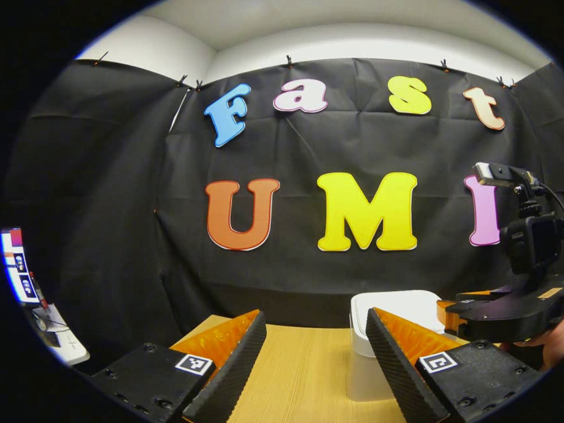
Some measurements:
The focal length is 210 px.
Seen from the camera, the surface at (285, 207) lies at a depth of 671 mm.
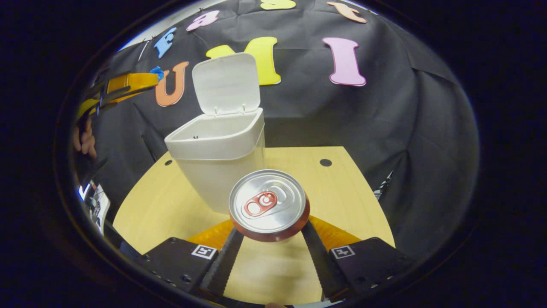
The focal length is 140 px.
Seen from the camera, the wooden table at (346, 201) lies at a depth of 384 mm.
